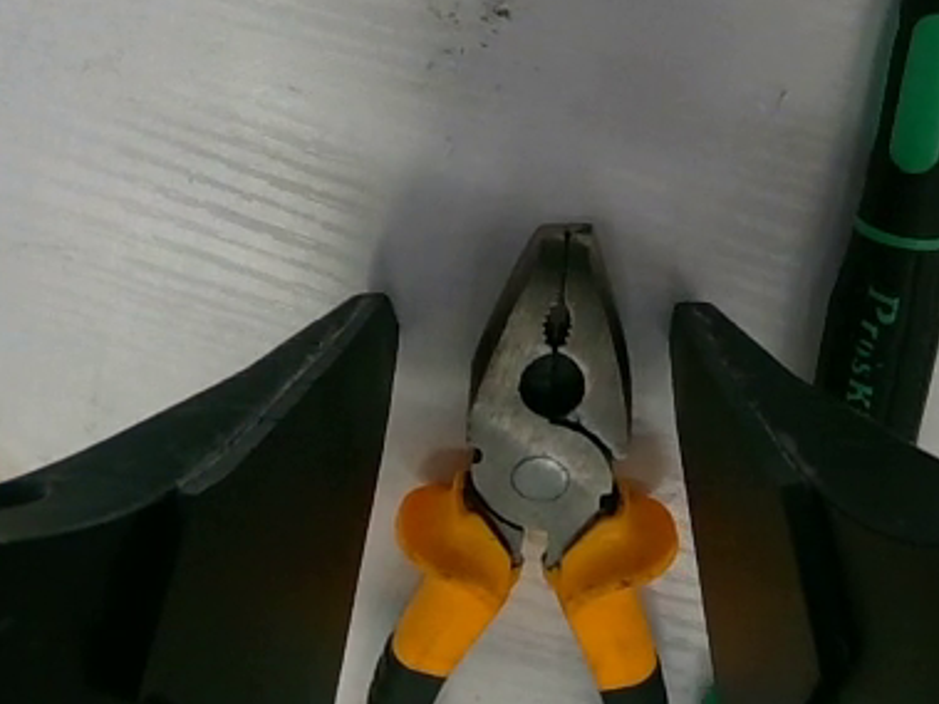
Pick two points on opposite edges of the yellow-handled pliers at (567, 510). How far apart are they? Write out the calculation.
Physical size ≈ 4.2 cm
Edge pixels: (406, 503), (670, 516)
Size in the image = √((670 - 406)² + (516 - 503)²) = 264 px
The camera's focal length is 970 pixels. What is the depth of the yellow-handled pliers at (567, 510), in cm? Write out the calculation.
Depth = focal length · physical size / size in the image = 970 · 4.2 / 264 = 15.4 cm
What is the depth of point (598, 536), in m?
0.151
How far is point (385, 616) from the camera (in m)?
0.173
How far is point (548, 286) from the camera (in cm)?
13.6
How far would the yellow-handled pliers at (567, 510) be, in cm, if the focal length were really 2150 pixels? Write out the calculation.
Depth = focal length · physical size / size in the image = 2150 · 4.2 / 264 = 34.2 cm
